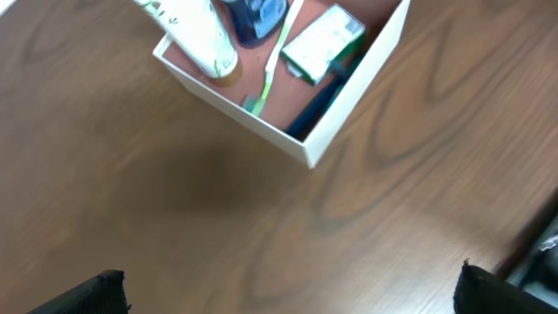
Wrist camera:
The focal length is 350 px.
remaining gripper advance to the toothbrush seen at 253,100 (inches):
13.5
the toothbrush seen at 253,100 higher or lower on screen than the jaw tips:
higher
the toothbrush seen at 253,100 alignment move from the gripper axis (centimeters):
left: 3.7 / down: 4.5
